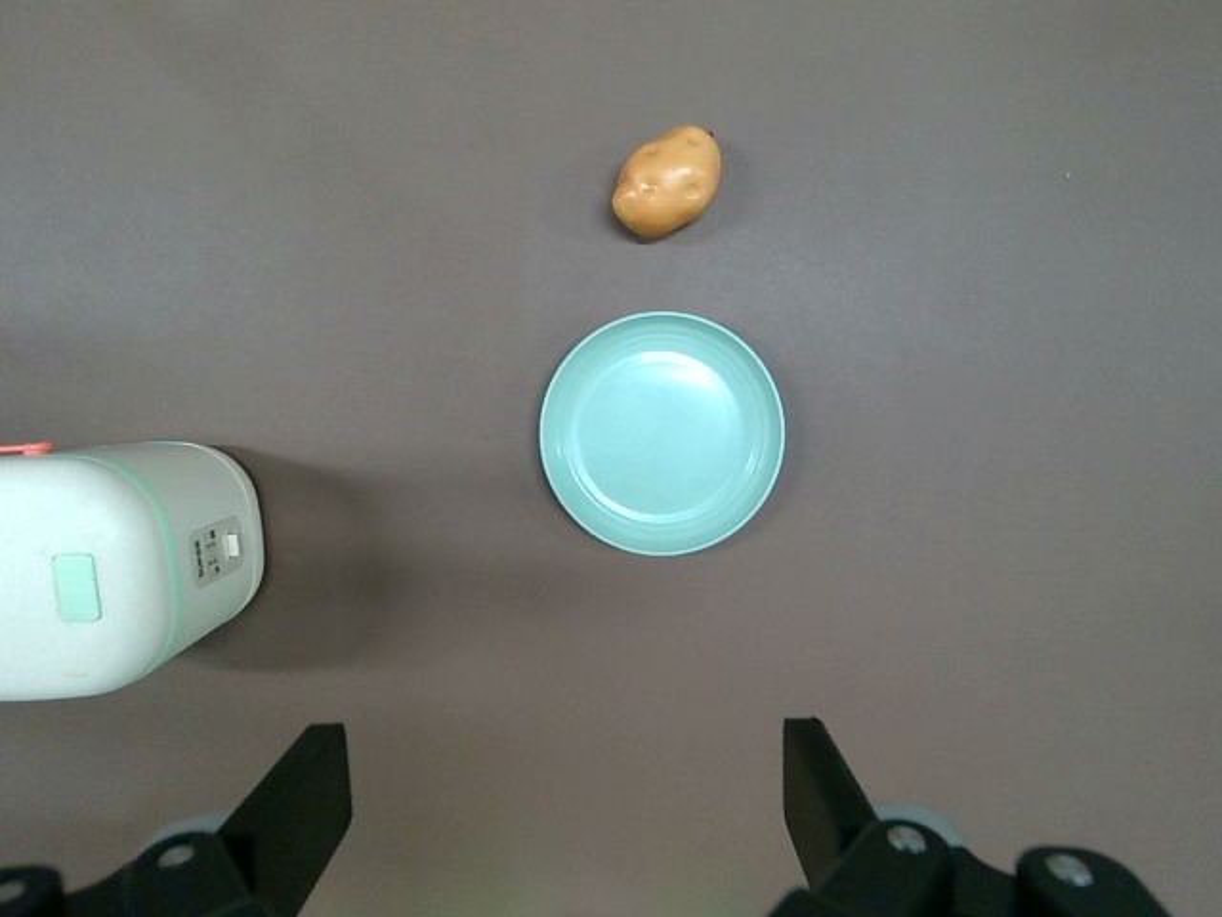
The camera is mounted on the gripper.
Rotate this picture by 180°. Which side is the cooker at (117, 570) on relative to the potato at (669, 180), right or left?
right

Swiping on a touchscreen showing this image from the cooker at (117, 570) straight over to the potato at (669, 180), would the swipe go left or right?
right

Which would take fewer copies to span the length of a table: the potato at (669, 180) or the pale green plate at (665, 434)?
the pale green plate

